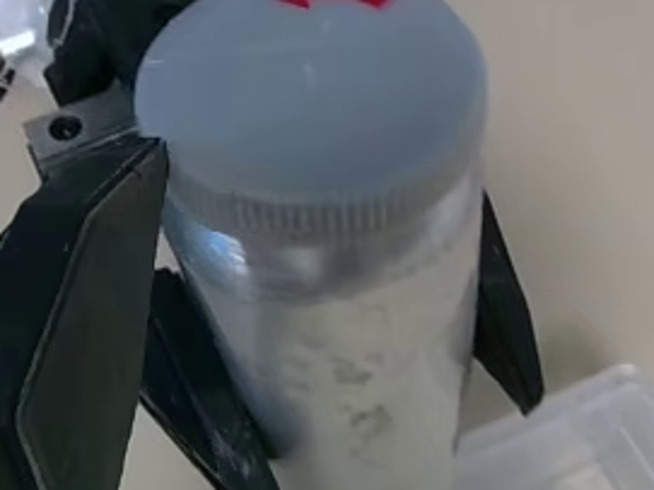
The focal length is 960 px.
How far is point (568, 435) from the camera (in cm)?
27.1
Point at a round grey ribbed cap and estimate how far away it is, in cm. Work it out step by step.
Pixel: (314, 97)
Edge pixels: (136, 101), (486, 101)
Size in pixels = 486 - 136 = 350 px
Physical size ≈ 4.6 cm
Depth = focal length * physical size / size in pixels = 960 * 4.6 / 350 = 12.6 cm
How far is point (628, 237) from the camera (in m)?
0.329
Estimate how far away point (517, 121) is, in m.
0.370
